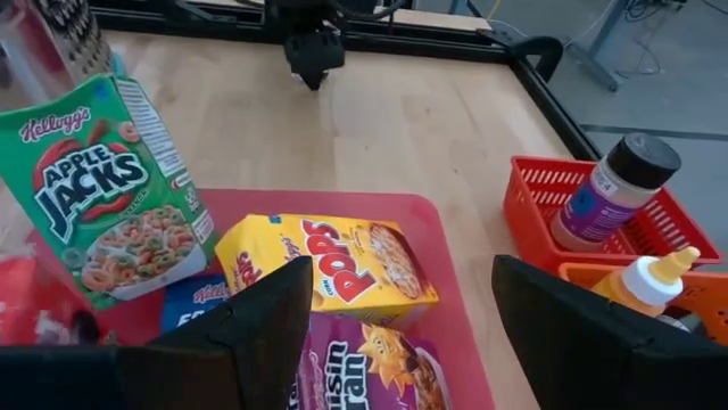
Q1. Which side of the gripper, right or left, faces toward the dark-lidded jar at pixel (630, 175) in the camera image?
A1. Right

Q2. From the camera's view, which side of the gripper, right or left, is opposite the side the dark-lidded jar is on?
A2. Left

